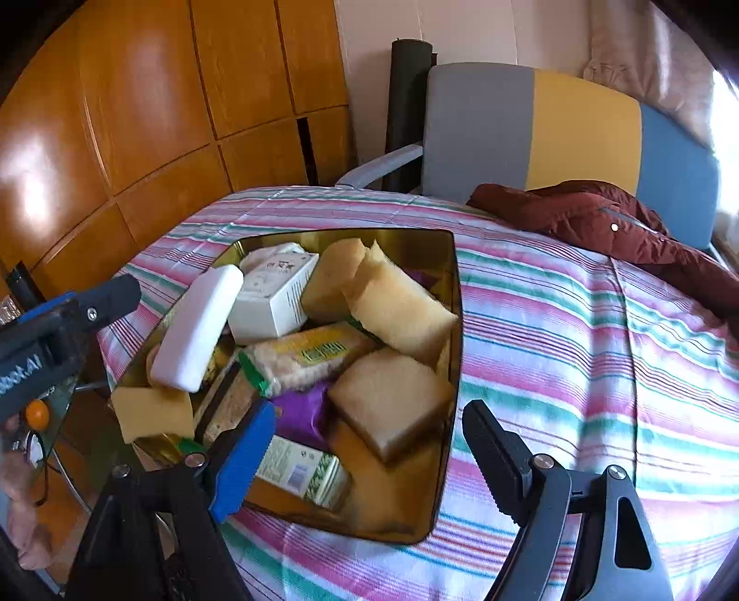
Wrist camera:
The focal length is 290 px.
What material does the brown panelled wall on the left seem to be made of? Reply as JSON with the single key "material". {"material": "wood"}
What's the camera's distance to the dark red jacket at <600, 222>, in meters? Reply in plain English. The dark red jacket at <600, 222> lies at roughly 0.285 metres from the camera.
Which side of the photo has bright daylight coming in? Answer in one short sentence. Bright daylight comes in on the right side.
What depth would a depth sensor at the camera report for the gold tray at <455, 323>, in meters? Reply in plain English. Along the camera's viewing axis, the gold tray at <455, 323> is 0.178 metres out.
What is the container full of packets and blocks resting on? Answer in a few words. On a striped cloth
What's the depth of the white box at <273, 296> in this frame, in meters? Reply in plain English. The camera is separated from the white box at <273, 296> by 0.208 metres.
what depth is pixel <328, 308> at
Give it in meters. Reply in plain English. Pixel <328, 308> has a depth from the camera of 0.230 metres.
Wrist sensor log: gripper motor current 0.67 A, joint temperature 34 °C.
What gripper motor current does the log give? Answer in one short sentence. The gripper motor current is 0.67 A.
